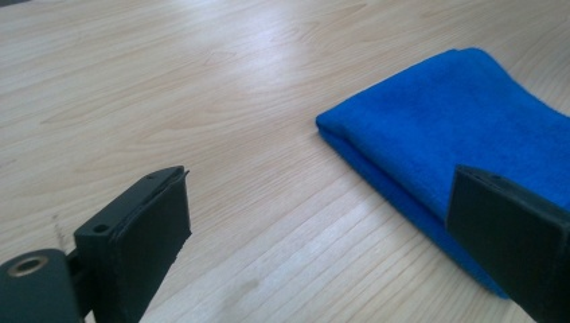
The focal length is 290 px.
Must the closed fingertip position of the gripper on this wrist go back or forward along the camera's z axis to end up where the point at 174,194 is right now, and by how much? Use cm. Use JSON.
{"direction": "back", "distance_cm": 3.1}

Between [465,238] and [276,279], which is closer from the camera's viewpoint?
[465,238]

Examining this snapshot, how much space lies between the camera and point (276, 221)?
0.567 ft

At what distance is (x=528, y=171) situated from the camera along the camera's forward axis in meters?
0.190

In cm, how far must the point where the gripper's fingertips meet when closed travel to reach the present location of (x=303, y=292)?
7.2

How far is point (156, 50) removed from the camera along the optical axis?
0.260m

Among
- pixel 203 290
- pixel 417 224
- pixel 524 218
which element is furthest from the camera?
pixel 417 224

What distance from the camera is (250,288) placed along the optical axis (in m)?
0.151

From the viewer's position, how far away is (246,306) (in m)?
0.146

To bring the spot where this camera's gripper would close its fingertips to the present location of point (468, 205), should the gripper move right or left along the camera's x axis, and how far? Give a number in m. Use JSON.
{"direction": "right", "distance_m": 0.046}

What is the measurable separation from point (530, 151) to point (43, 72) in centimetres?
37.4

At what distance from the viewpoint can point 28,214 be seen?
0.547ft

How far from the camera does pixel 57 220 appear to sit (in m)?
0.166

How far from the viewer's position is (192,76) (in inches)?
9.55

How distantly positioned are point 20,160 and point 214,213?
133 mm

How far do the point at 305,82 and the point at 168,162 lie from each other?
12.7 cm

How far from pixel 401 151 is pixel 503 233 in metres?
0.108

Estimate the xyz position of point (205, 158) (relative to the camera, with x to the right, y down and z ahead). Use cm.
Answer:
(-5.4, -0.2, 19.6)

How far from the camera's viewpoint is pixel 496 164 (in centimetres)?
19.1

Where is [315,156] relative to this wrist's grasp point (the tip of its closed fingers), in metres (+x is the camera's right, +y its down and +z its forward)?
(0.011, -0.011, 0.088)

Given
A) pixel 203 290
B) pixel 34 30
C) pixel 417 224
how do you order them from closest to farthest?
pixel 203 290, pixel 417 224, pixel 34 30

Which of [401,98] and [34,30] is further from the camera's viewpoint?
[34,30]

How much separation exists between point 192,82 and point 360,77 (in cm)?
14.2

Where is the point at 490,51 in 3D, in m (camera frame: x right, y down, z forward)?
(0.204, -0.109, 0.288)

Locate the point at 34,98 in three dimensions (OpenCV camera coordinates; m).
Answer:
(-0.190, -0.047, 0.218)

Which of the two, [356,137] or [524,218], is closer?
[524,218]

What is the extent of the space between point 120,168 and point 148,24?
0.169 m
